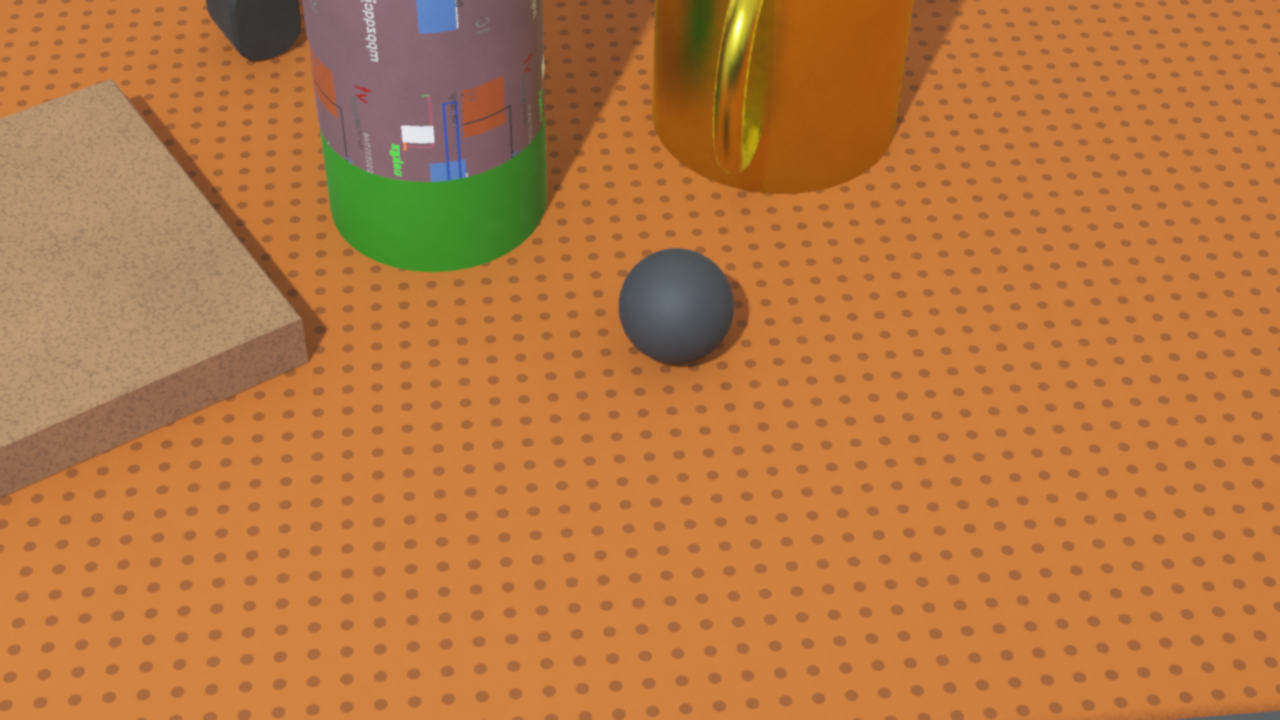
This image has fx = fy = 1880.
- How far does the mug at (793, 90) lie from the point of view of this shot?
(a) 0.636 m
(b) 0.296 m
(c) 0.138 m
- (a) 0.636 m
- Tell me the distance from the viewpoint to the ball at (676, 306).
(a) 0.132 m
(b) 1.222 m
(c) 0.278 m
(d) 0.582 m
- (d) 0.582 m
- What distance is the spot at (328, 102) from the camera at?
(a) 0.125 m
(b) 0.275 m
(c) 0.604 m
- (c) 0.604 m
- Range to the spot at (365, 71)?
(a) 0.581 m
(b) 2.432 m
(c) 1.189 m
- (a) 0.581 m
- What is the distance between the camera and the spot at (301, 16)?
(a) 1.506 m
(b) 0.362 m
(c) 0.738 m
- (c) 0.738 m
- Find the distance between the spot at (156, 327) and the camera.
(a) 2.249 m
(b) 1.148 m
(c) 0.586 m
(d) 4.404 m
- (c) 0.586 m
- Find the distance between the spot at (278, 610) and the camera.
(a) 3.814 m
(b) 1.985 m
(c) 0.538 m
(d) 1.033 m
- (c) 0.538 m
- Tell me the distance between the camera and the spot at (99, 224).
(a) 1.218 m
(b) 0.315 m
(c) 0.619 m
- (c) 0.619 m
